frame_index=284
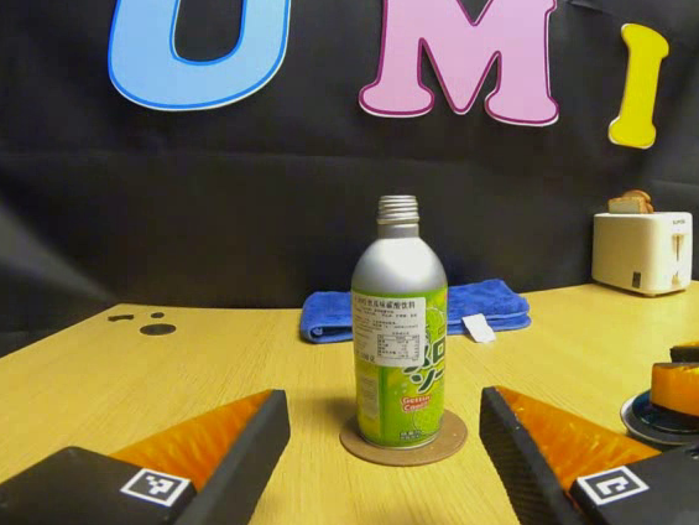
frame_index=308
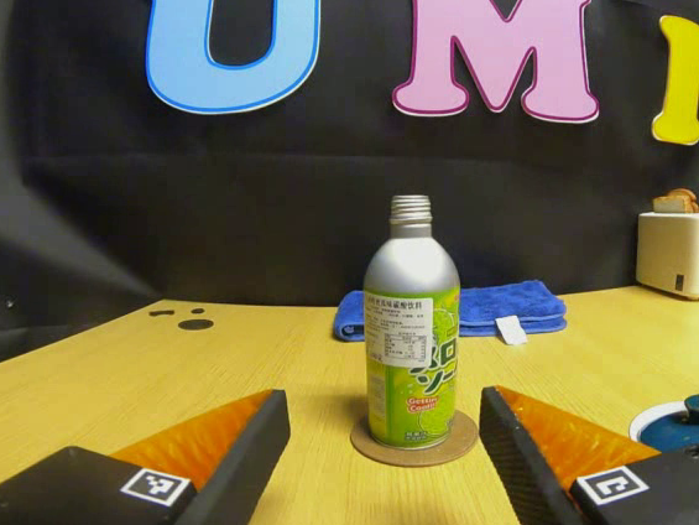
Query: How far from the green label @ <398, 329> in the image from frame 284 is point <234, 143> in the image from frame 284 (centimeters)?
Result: 45.4 centimeters
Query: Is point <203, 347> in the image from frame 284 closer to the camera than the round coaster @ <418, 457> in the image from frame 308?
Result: nope
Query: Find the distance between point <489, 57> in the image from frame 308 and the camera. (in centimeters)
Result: 51.0 centimeters
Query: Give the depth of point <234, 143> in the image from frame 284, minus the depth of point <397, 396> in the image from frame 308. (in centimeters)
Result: 30.4 centimeters
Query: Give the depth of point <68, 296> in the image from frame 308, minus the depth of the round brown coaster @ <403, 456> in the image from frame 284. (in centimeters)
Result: 41.6 centimeters
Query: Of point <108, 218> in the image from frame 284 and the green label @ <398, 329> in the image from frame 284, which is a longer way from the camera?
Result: point <108, 218> in the image from frame 284
